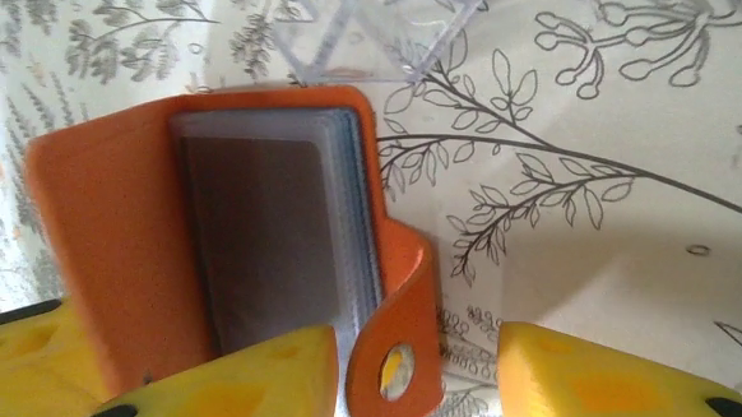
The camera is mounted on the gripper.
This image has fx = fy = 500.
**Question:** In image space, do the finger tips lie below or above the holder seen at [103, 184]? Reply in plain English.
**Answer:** The finger tips appear below the holder seen at [103, 184] in the photo.

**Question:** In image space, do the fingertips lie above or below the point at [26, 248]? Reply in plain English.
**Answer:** In the frame, the fingertips are below the point at [26, 248].

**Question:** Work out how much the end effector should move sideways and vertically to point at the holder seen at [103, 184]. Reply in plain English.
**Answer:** In the wrist camera view, aligning the jaws with the holder seen at [103, 184] takes a move of 7.1 cm to the left and 1.9 cm up.

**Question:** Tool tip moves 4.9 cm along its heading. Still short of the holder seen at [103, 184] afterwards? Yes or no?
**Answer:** no

